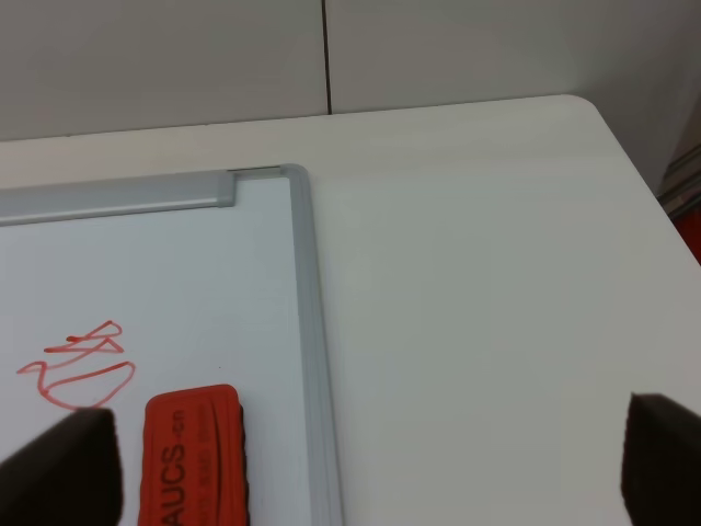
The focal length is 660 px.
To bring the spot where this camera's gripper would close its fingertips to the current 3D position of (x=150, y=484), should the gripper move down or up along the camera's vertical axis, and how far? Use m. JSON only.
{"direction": "down", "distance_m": 0.090}

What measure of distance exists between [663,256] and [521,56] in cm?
25.8

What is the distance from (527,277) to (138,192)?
342 millimetres

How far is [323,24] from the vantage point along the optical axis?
61.3 cm

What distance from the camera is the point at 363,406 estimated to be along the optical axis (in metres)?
0.430

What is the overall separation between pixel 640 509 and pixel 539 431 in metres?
0.312

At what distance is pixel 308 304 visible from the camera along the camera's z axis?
0.491 m

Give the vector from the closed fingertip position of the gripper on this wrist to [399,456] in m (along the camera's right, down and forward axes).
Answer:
(0.026, 0.084, 0.284)

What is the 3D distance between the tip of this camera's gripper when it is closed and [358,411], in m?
0.314

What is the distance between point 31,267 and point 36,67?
0.672 feet

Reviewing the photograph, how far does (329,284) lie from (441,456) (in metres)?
0.164

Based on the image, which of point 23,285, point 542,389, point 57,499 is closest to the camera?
point 57,499

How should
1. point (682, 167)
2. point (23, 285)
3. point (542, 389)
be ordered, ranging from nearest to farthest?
point (542, 389), point (23, 285), point (682, 167)

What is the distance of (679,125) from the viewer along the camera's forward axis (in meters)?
0.742

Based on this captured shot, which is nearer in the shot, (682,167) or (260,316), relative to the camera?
(260,316)

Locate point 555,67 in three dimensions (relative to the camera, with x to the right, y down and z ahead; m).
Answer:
(0.208, -0.201, 0.671)

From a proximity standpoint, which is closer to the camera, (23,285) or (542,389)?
(542,389)

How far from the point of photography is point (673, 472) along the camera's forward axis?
10.1 cm

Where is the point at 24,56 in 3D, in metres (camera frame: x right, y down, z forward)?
(-0.294, -0.191, 0.605)

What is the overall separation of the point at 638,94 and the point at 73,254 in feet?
1.904

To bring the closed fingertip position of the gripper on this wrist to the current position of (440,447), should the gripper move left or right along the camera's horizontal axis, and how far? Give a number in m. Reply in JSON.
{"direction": "right", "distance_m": 0.052}

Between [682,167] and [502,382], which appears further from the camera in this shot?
[682,167]

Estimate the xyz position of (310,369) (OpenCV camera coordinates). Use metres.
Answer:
(-0.026, 0.070, 0.448)

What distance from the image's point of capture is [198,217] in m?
0.566

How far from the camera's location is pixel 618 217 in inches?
21.51

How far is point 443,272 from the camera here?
1.680ft

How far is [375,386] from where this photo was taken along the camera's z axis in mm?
441
